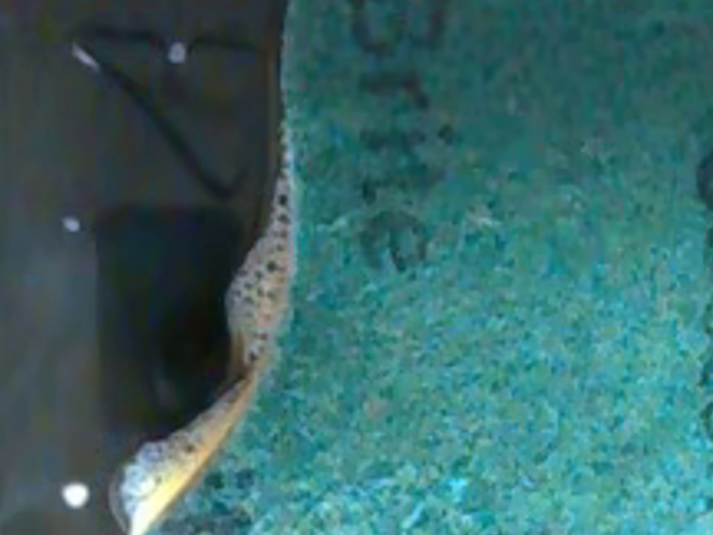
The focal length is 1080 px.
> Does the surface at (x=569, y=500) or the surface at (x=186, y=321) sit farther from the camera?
The surface at (x=186, y=321)
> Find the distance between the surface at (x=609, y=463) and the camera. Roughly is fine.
Around 0.13 metres
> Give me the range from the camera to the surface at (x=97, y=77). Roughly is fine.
Around 0.15 metres
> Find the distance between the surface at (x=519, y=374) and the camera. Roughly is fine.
Around 0.13 metres
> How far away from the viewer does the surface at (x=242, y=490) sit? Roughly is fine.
Around 0.13 metres
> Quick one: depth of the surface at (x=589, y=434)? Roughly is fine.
Around 0.13 metres
